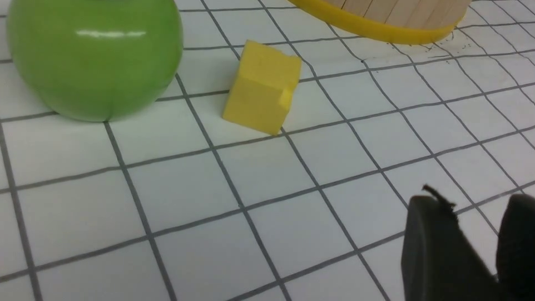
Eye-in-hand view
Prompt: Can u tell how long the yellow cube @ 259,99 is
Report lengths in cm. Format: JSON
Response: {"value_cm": 4.7}

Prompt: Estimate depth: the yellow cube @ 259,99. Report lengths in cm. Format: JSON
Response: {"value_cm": 27.1}

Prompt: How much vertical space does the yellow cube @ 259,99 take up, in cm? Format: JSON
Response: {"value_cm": 3.3}

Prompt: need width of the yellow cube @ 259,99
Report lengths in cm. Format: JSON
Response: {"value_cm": 3.3}

